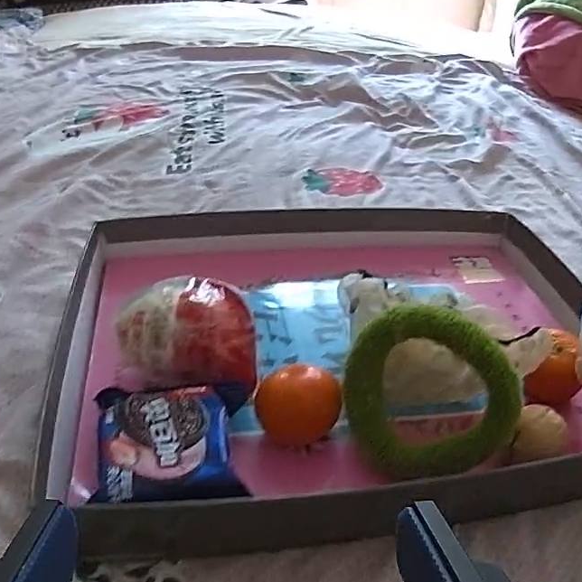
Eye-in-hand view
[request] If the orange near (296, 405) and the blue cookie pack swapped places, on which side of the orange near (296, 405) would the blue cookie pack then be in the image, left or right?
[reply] Right.
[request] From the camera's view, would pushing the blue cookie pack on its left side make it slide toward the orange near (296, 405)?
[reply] Yes.
